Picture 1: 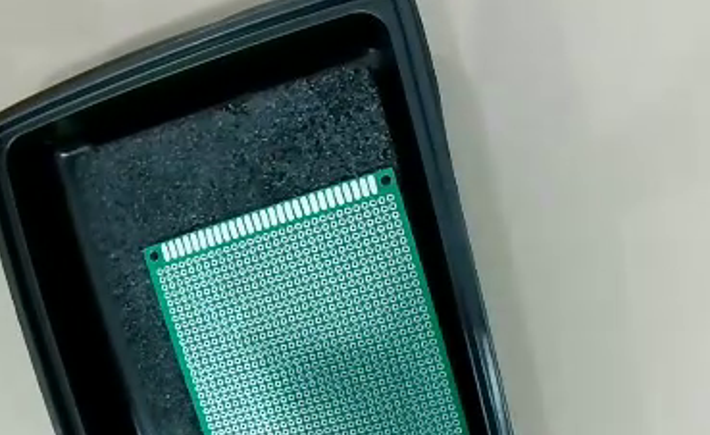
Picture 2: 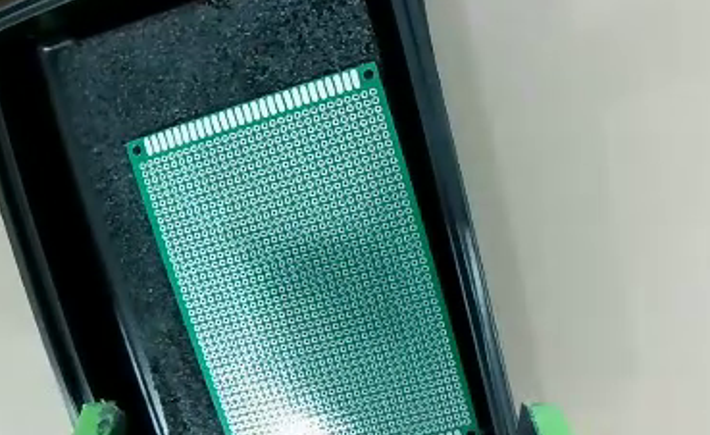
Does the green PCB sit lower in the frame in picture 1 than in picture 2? Yes.
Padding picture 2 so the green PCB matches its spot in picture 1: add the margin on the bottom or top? Top.
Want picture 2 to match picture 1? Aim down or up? Up.
